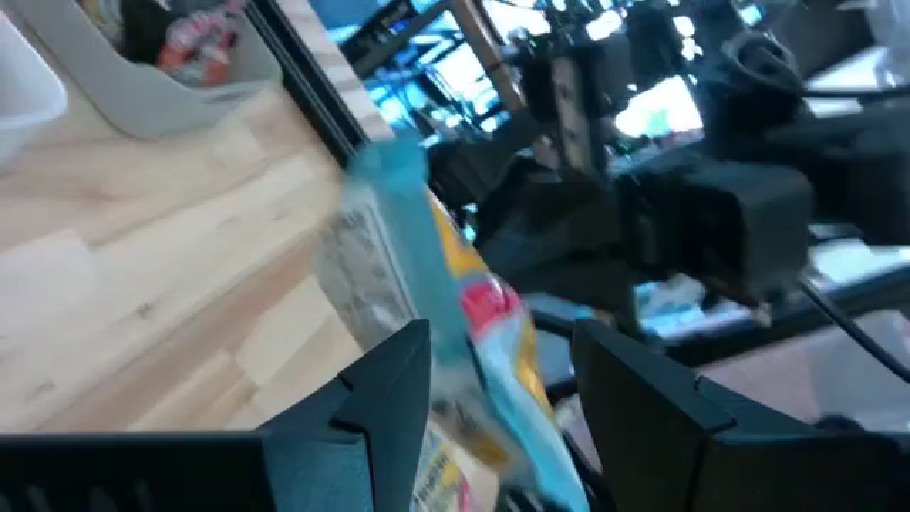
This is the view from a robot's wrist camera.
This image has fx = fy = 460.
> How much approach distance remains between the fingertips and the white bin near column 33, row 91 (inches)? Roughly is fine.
7 inches
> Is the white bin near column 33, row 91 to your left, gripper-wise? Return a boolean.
true
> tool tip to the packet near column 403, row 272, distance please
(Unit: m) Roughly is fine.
0.03 meters
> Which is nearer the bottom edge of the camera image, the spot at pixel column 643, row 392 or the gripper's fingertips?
the spot at pixel column 643, row 392
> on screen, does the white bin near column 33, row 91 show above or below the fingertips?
above
